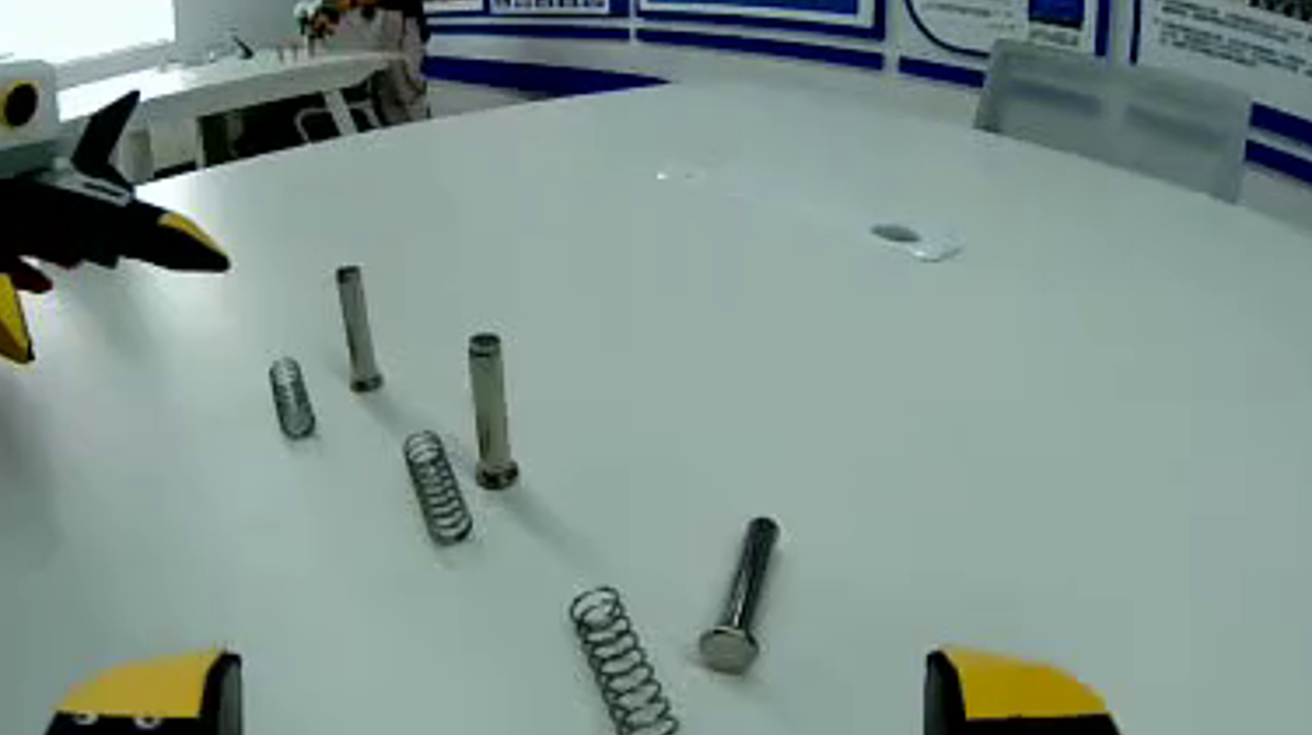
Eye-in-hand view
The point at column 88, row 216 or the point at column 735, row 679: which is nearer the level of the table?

The point at column 735, row 679

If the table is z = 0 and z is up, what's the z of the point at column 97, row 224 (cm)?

8.2 cm

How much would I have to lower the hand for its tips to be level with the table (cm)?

6.2 cm

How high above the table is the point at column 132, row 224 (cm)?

7.9 cm

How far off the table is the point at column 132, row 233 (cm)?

7.4 cm

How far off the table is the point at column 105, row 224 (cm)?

8.1 cm

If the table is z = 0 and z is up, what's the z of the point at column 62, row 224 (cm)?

8.6 cm

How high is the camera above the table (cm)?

17.2 cm

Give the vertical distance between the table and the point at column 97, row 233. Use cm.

7.7 cm

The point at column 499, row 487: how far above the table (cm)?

0.0 cm

